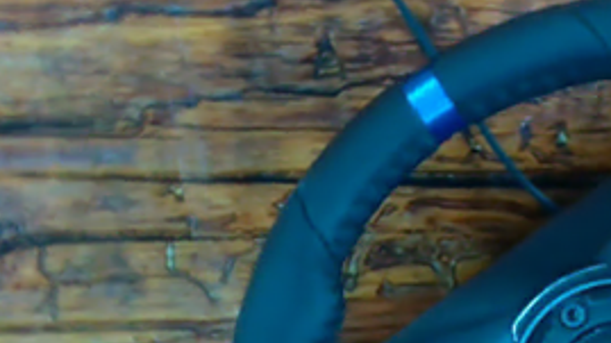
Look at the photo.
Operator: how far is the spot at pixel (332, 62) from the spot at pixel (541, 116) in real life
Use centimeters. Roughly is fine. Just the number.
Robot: 10
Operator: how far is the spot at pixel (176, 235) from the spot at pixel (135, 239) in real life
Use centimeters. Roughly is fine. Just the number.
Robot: 2
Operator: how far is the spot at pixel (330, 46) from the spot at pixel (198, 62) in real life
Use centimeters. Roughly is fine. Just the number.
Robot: 6
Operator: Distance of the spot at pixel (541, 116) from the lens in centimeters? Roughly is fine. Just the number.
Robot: 47
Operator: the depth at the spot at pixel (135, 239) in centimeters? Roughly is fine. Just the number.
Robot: 48
